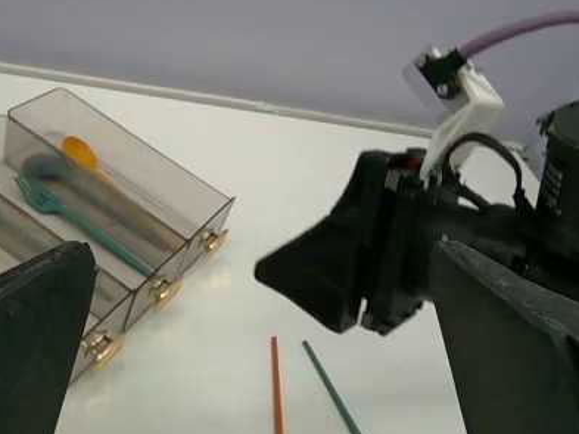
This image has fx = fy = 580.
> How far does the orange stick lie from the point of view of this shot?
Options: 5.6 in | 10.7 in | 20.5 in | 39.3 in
20.5 in
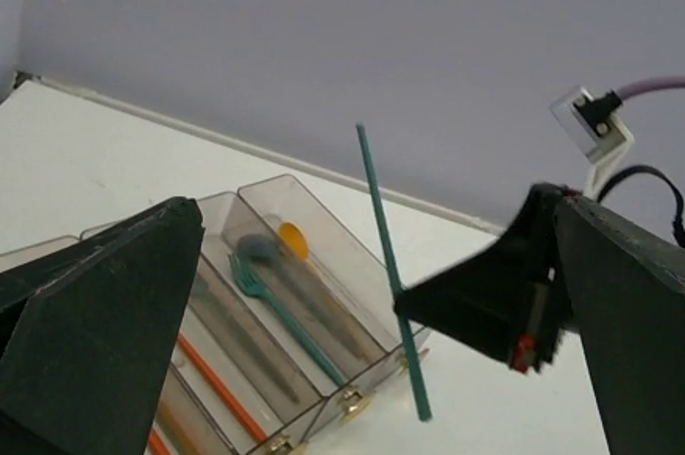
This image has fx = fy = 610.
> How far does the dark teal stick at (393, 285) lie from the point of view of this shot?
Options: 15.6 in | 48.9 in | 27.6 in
15.6 in
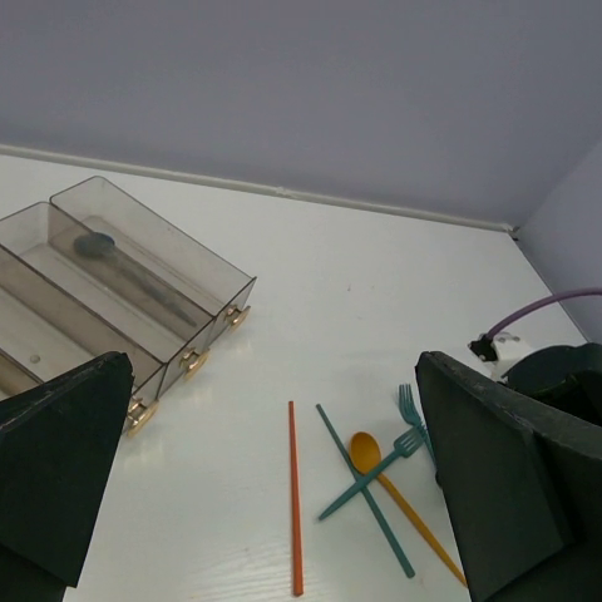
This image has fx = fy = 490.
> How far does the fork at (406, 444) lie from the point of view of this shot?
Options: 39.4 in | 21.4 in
21.4 in
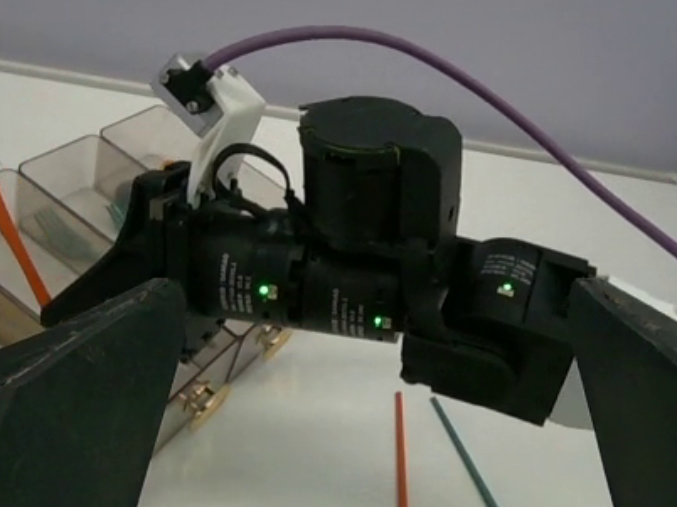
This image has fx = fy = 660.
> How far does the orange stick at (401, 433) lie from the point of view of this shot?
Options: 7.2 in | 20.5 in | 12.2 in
20.5 in
